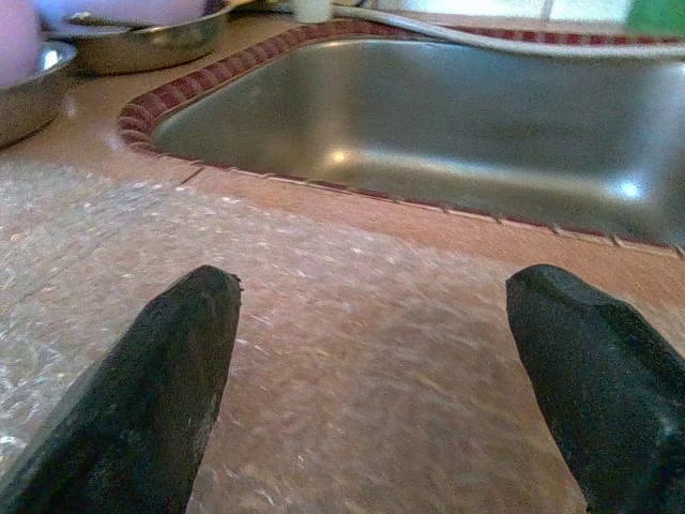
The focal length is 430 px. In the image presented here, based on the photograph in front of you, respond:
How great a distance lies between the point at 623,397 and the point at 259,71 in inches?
15.05

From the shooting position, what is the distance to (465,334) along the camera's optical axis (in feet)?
0.39

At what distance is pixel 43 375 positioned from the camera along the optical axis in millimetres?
111

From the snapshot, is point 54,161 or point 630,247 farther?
point 54,161

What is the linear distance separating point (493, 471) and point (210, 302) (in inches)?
2.65

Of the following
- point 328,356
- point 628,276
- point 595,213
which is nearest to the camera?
point 328,356

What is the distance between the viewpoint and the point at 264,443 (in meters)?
0.09

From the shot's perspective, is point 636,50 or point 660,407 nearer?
point 660,407

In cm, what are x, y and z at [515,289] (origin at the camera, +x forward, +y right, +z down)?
(9.5, 3.9, 0.8)

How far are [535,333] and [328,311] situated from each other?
0.189 ft

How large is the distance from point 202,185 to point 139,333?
130 mm

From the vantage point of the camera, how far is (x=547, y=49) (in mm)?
392

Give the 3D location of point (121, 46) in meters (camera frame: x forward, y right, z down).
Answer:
(0.297, -0.153, -0.143)

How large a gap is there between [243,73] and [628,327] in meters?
0.36

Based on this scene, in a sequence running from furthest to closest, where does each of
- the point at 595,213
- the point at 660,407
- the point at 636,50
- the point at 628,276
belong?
the point at 595,213 → the point at 636,50 → the point at 628,276 → the point at 660,407

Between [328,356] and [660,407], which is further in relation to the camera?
[328,356]

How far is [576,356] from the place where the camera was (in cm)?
7.4

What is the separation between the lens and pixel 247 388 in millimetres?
105

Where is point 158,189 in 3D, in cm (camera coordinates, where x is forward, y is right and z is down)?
(18.7, -8.0, -2.8)

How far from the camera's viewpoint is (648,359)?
0.06 meters

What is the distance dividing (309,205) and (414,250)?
0.160ft

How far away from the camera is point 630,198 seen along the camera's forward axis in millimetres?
424

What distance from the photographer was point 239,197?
179mm
